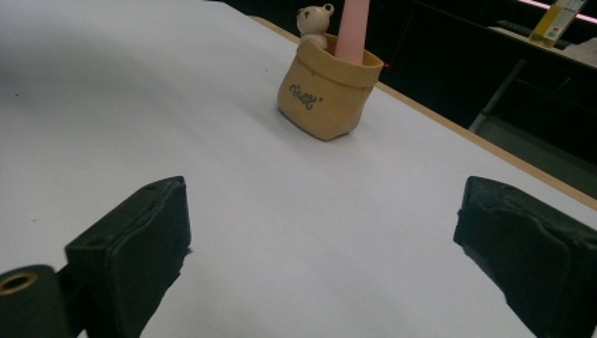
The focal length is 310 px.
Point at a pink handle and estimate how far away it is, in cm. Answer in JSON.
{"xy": [356, 26], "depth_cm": 26.9}
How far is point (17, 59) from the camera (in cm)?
26.3
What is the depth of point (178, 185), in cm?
8.4
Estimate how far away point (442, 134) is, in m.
0.39
